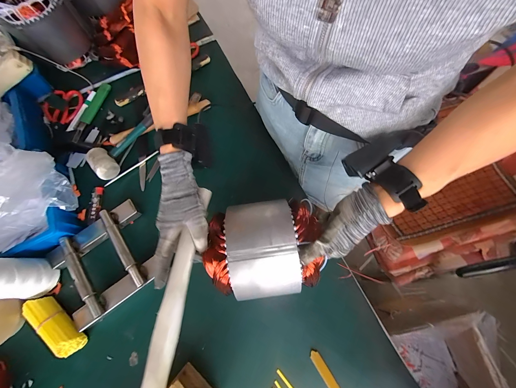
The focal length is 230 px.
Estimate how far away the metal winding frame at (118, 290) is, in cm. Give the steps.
Edges: (50, 265), (133, 203)
Physical size ≈ 20.9 cm
Apparent size = √((133 − 50)² + (265 − 203)²) = 104 px
Distance from the camera = focal length × physical size ÷ apparent size = 230 × 20.9 ÷ 104 = 46.2 cm
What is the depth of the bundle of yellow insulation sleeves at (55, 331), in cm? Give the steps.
Edges: (28, 299), (73, 354)
Physical size ≈ 13.3 cm
Apparent size = √((73 − 28)² + (354 − 299)²) = 71 px
Distance from the camera = focal length × physical size ÷ apparent size = 230 × 13.3 ÷ 71 = 43.1 cm
